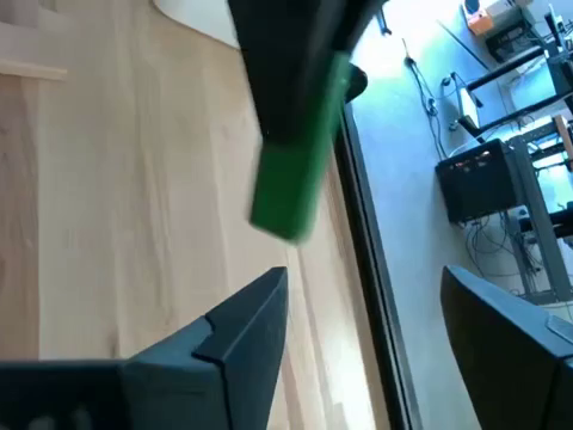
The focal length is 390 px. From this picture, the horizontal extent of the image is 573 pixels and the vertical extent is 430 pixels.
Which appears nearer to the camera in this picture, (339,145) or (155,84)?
(155,84)

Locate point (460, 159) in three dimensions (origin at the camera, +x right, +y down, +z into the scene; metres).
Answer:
(1.316, -0.420, 2.799)

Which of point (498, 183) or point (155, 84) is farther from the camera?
point (498, 183)

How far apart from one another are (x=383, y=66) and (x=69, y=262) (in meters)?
2.904

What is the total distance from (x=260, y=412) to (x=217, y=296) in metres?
0.261

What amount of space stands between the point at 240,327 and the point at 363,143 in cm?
233.5

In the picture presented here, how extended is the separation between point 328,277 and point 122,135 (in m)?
0.249

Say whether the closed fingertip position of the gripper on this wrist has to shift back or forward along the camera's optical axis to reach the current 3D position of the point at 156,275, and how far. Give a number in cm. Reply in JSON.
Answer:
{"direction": "forward", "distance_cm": 20.0}

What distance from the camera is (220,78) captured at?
414 mm

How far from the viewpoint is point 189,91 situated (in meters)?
0.381

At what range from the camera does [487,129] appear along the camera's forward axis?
11.044 ft

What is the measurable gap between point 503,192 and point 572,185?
714 mm

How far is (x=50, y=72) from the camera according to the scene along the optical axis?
0.301 metres

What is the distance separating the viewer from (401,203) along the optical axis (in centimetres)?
241.7

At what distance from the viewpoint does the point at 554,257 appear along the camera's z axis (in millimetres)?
2539

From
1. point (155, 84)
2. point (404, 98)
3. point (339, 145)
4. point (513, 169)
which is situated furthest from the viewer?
point (404, 98)

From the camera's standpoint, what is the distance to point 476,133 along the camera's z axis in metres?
3.368

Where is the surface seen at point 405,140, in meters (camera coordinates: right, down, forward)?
(0.857, -0.536, 2.708)

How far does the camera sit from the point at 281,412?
34.3 centimetres

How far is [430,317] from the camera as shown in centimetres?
228.2

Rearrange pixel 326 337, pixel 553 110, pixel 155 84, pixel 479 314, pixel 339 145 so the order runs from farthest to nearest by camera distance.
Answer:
pixel 553 110 → pixel 339 145 → pixel 326 337 → pixel 155 84 → pixel 479 314

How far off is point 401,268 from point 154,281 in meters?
2.073

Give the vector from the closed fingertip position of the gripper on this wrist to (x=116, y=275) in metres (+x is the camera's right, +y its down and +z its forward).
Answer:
(-0.142, 0.024, 0.181)

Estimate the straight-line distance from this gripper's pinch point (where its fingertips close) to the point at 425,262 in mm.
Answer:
2497

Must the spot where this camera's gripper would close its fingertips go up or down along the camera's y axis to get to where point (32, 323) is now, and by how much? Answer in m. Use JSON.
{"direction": "down", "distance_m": 0.046}

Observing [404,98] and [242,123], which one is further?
[404,98]

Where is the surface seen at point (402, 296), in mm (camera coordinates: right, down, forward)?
(664, 465, 2140)
